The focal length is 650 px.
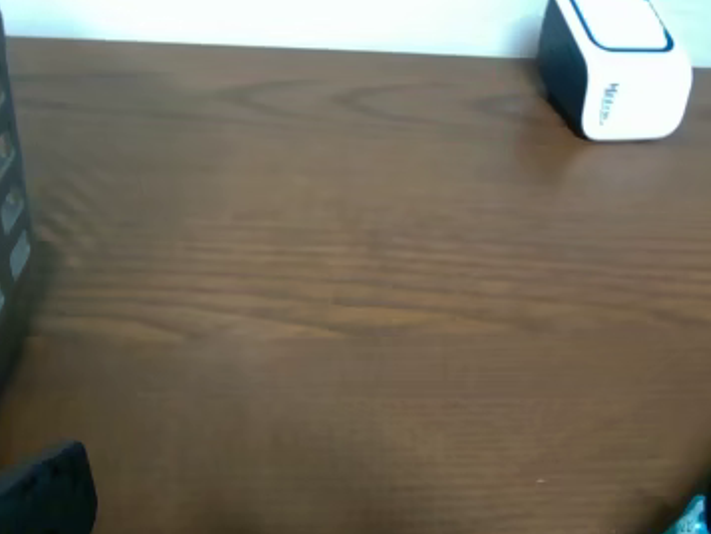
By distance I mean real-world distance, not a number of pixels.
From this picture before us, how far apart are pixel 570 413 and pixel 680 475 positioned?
0.05 metres

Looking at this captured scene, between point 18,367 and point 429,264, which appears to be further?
point 429,264

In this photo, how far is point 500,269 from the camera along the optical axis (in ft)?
1.17

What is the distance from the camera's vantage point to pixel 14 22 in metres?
0.55

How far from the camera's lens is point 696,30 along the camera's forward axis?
58.2cm

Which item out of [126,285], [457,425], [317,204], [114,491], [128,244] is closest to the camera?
[114,491]

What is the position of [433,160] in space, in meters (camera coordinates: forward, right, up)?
(0.440, 0.054, 0.073)

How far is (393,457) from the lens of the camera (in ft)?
0.87

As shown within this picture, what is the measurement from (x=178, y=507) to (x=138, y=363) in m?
0.07

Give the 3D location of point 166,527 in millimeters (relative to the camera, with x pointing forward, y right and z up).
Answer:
(238, -67, -93)

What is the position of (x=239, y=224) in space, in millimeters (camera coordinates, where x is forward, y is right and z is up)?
(375, -65, 25)

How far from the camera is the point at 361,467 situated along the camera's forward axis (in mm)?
261

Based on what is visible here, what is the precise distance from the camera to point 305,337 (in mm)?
311

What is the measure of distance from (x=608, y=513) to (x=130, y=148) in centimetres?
35.0

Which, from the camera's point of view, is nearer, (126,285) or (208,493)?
(208,493)

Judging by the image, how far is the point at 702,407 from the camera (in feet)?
0.95

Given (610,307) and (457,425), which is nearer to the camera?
(457,425)

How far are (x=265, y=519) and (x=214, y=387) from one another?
6.6 centimetres

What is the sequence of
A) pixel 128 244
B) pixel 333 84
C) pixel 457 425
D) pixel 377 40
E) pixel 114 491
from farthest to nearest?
pixel 377 40 > pixel 333 84 > pixel 128 244 > pixel 457 425 > pixel 114 491

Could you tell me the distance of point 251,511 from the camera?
0.800ft

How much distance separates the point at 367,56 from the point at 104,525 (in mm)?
440

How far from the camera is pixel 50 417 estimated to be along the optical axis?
27.1 centimetres

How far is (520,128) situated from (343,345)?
262mm
